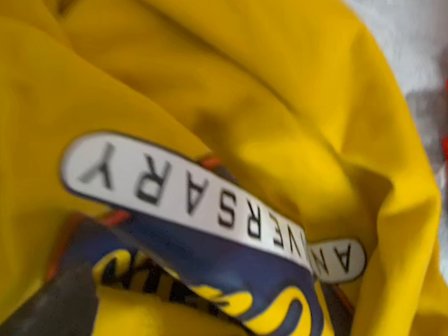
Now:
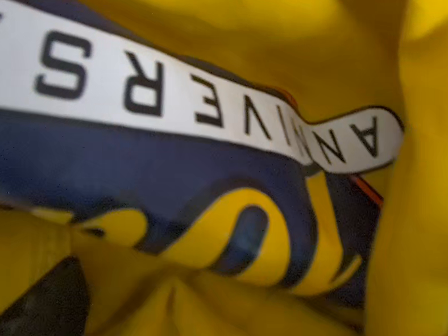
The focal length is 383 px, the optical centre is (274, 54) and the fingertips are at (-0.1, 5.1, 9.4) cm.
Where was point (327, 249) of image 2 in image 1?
[327, 333]
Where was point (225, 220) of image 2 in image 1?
[284, 305]
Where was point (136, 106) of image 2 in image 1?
[251, 233]
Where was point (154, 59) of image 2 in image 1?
[256, 205]
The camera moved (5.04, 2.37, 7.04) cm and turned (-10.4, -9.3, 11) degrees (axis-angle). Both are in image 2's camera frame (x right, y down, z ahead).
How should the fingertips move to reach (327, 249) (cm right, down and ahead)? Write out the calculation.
Same point in image 1: (327, 333)
Lens distortion: small
Without the rotation = (327, 333) rotated by (10.4, 9.3, -11) degrees = (427, 228)
Parallax in x = 427 - 327 = 100 px
Pixels from centre = 427 - 274 = 153 px
Depth = (focal length * move right - pixels from centre * move ahead) / parallax = (383 * 5.04 - 153 * 7.04) / 100 = (1930.32 - 1077.12) / 100 = 853.2 / 100 = 8.5 cm
Right of the camera: about 1.2 cm
Down from the camera: about 4.1 cm
Offset = (right, down, depth) - fingertips = (1.2, 4.1, 8.5) - (-0.1, 5.1, 9.4) = (1.3, -1.0, -0.9) cm
Would the fingertips close on that exact spot? maybe
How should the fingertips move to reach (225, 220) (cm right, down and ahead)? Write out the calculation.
Same point in image 1: (284, 305)
Lens distortion: small
Without the rotation = (284, 305) rotated by (10.4, 9.3, -11) degrees = (381, 209)
Parallax in x = 381 - 225 = 156 px
Pixels from centre = 381 - 274 = 107 px
Depth = (focal length * move right - pixels from centre * move ahead) / parallax = (383 * 5.04 - 107 * 7.04) / 156 = (1930.32 - 753.28) / 156 = 1177.04 / 156 = 7.5 cm
Right of the camera: about -1.0 cm
Down from the camera: about 3.1 cm
Offset = (right, down, depth) - fingertips = (-1.0, 3.1, 7.5) - (-0.1, 5.1, 9.4) = (-0.9, -2.0, -1.9) cm
Would the fingertips close on that exact spot? no
